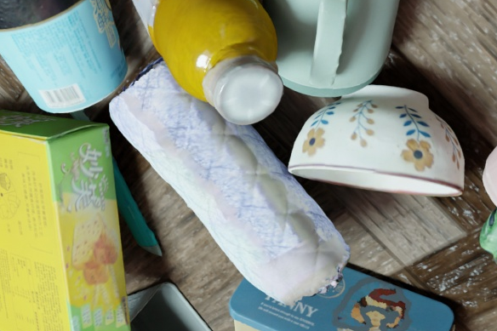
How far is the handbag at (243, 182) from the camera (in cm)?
57.0
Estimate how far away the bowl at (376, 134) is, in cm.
51.5
